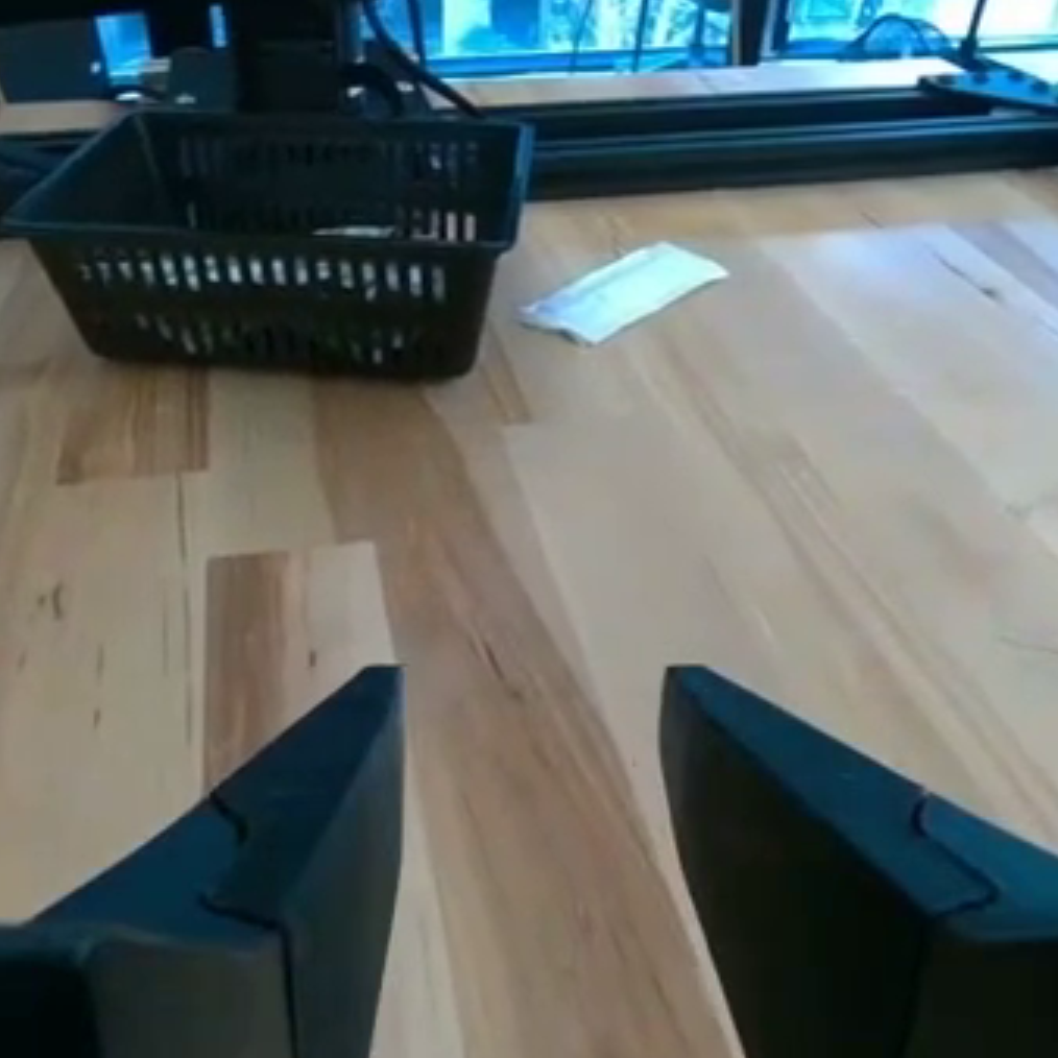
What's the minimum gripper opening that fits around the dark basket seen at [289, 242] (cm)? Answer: 15.0
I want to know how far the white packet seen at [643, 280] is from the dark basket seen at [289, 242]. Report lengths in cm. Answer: 15.2
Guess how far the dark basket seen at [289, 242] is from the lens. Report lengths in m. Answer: 0.303
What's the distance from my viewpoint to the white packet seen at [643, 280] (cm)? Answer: 39.2
